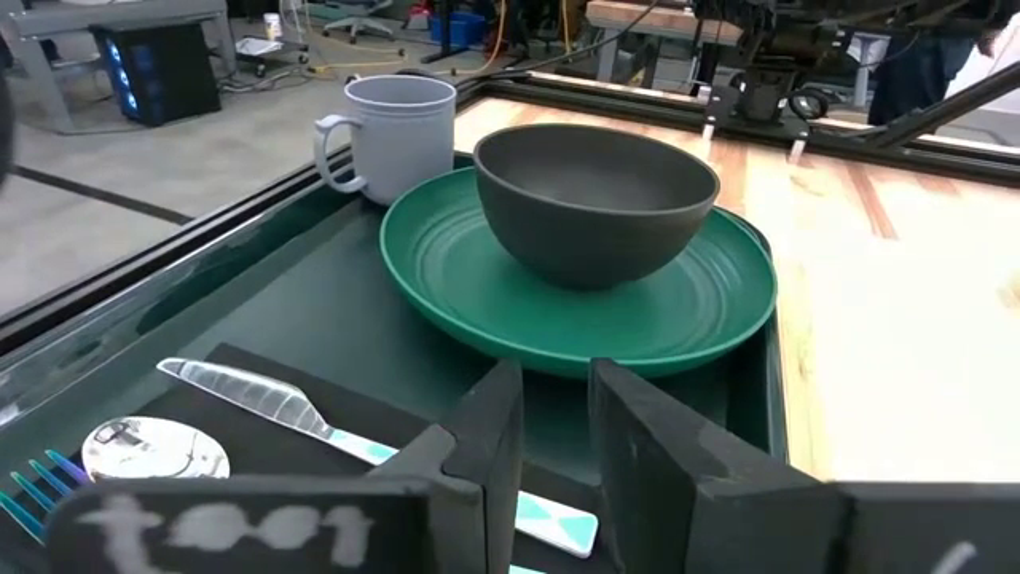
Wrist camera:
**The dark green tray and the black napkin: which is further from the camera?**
The dark green tray.

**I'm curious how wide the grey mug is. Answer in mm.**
Approx. 108 millimeters.

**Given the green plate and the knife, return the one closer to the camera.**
The knife.

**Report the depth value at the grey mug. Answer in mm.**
Approx. 399 millimeters.

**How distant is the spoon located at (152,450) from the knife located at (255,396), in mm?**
Approx. 48 millimeters.

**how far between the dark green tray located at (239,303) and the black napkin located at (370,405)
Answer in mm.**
Approx. 130 millimeters.

